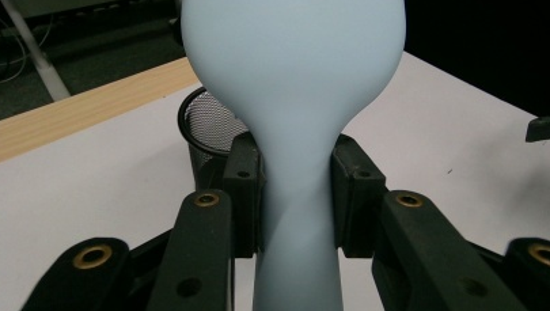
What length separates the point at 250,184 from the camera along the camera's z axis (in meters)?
0.08

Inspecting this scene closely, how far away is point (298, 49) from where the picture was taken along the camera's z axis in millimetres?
85

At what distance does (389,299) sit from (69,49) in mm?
1921

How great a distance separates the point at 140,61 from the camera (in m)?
1.51

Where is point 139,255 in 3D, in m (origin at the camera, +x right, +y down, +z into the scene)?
(-0.031, 0.023, 0.067)

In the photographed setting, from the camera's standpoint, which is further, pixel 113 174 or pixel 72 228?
pixel 113 174

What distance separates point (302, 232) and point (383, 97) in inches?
15.22

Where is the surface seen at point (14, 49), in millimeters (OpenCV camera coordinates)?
(-1328, -540, 1469)

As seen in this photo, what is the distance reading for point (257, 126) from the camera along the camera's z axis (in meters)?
0.10

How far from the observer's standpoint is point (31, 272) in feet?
0.76

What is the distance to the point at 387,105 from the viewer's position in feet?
1.37

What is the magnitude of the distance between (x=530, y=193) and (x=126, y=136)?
18.32 inches

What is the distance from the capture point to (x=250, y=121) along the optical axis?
98 mm

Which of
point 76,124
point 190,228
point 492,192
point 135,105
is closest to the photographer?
point 190,228

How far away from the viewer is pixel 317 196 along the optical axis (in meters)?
0.10

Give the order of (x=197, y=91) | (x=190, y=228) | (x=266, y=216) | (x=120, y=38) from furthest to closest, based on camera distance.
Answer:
(x=120, y=38) > (x=197, y=91) > (x=266, y=216) > (x=190, y=228)

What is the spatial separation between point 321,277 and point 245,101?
0.195 ft

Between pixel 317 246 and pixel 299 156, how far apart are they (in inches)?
1.12

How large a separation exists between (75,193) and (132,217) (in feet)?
0.22

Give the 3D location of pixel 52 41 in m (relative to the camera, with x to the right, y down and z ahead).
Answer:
(-1.200, -0.615, 1.554)

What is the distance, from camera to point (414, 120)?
0.40 m

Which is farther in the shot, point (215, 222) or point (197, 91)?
point (197, 91)

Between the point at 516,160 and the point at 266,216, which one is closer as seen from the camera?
the point at 266,216
